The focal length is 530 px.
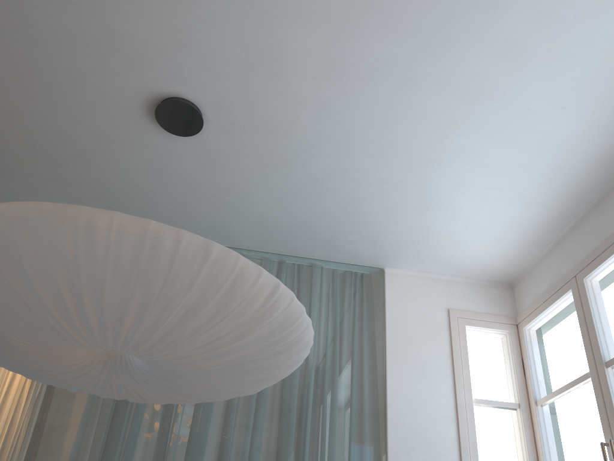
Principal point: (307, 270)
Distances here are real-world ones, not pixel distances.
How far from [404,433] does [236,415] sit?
3.31 ft

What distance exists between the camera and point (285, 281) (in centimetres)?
358

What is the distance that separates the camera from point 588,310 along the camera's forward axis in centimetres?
294

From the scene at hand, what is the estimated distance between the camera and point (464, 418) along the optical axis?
3.28m

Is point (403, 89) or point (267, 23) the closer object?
point (267, 23)

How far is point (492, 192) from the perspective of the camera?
3.00 metres

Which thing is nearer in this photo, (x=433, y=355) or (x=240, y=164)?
(x=240, y=164)

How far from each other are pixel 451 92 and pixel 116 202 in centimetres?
208

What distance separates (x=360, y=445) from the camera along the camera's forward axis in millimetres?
3105

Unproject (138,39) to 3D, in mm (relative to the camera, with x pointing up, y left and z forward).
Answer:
(1000, 731, 2296)

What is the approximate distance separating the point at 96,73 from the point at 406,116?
4.85ft

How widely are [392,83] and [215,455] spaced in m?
2.15

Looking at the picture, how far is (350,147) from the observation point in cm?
277

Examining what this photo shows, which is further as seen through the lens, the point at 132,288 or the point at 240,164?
the point at 240,164

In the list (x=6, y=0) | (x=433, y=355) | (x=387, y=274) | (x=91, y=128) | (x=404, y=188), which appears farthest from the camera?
(x=387, y=274)

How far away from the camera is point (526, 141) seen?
2657 millimetres

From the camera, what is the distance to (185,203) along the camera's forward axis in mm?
3265

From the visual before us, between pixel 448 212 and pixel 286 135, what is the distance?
111cm

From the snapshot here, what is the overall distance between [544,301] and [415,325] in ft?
2.72

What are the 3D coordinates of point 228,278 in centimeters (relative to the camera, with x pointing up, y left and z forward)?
(-2, 23, 156)

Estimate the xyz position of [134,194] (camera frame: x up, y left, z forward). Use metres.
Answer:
(0.46, 1.05, 3.22)

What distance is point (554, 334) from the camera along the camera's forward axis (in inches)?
1088

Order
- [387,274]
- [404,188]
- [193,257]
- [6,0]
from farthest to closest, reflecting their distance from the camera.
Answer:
[387,274]
[404,188]
[6,0]
[193,257]
